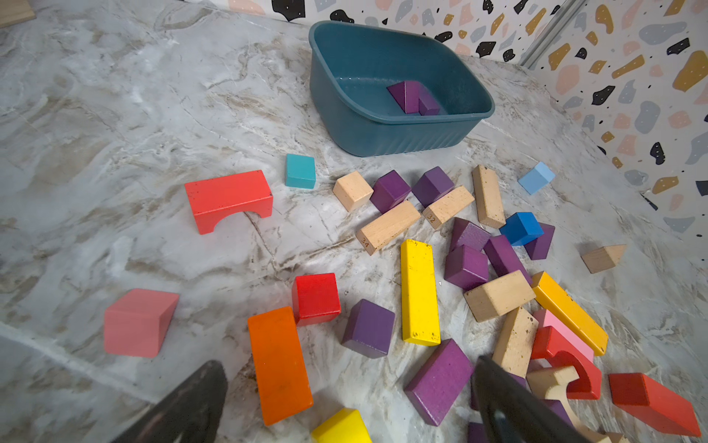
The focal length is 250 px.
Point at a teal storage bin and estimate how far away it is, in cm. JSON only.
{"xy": [365, 59], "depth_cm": 35.4}
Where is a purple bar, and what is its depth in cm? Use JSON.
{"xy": [433, 390], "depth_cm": 18.9}
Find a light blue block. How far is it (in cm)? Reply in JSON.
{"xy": [298, 163], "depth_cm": 24.4}
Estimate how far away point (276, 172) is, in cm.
24.9
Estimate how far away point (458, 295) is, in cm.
25.2
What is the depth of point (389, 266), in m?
0.241
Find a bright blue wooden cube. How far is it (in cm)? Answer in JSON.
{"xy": [522, 229], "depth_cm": 29.2}
